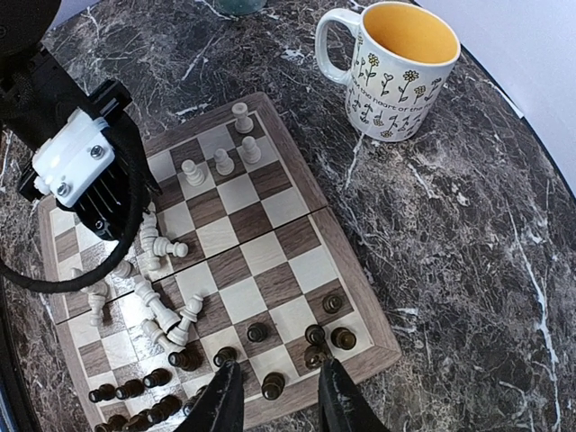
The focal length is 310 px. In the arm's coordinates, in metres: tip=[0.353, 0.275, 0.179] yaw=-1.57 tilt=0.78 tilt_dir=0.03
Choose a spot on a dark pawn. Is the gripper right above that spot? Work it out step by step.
Dark pawn: pixel (273, 384)
Going straight down, the gripper lands at: (286, 343)
Offset right in the picture ≈ -0.009 m
Offset up in the picture ≈ -0.027 m
Picture right, in the arm's axes = (cos(yaw), sin(yaw)) = (cos(-1.57), sin(-1.57)) = (0.001, -1.000)
Picture up, in the arm's axes = (-sin(yaw), cos(yaw)) = (1.000, 0.001)
Move = offset right · picture right + offset up · picture up = -0.009 · (0.001, -1.000) + (-0.027) · (1.000, 0.001) = (-0.027, 0.009) m
Target = tip + move = (0.353, 0.275) + (-0.027, 0.009) = (0.326, 0.284) m
Length of the move = √((-0.027)² + 0.009²) = 0.028 m
Lined up (within 0.02 m)? 0.028 ≥ 0.02, so no
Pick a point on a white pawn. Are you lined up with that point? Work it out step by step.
White pawn: pixel (225, 164)
Going straight down, the gripper lands at: (286, 343)
Offset right in the picture ≈ -0.052 m
Offset up in the picture ≈ 0.148 m
Picture right, in the arm's axes = (cos(yaw), sin(yaw)) = (cos(-1.57), sin(-1.57)) = (0.001, -1.000)
Picture up, in the arm's axes = (-sin(yaw), cos(yaw)) = (1.000, 0.001)
Move = offset right · picture right + offset up · picture up = -0.052 · (0.001, -1.000) + 0.148 · (1.000, 0.001) = (0.148, 0.052) m
Target = tip + move = (0.353, 0.275) + (0.148, 0.052) = (0.501, 0.327) m
Length of the move = √(0.148² + 0.052²) = 0.157 m
Lined up (within 0.02 m)? 0.157 ≥ 0.02, so no
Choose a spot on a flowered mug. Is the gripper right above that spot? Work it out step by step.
Flowered mug: pixel (407, 49)
Going straight down, the gripper lands at: (286, 343)
Offset right in the picture ≈ 0.120 m
Offset up in the picture ≈ 0.253 m
Picture right, in the arm's axes = (cos(yaw), sin(yaw)) = (cos(-1.57), sin(-1.57)) = (0.001, -1.000)
Picture up, in the arm's axes = (-sin(yaw), cos(yaw)) = (1.000, 0.001)
Move = offset right · picture right + offset up · picture up = 0.120 · (0.001, -1.000) + 0.253 · (1.000, 0.001) = (0.253, -0.120) m
Target = tip + move = (0.353, 0.275) + (0.253, -0.120) = (0.606, 0.155) m
Length of the move = √(0.253² + (-0.120)²) = 0.280 m
Lined up (within 0.02 m)? 0.280 ≥ 0.02, so no
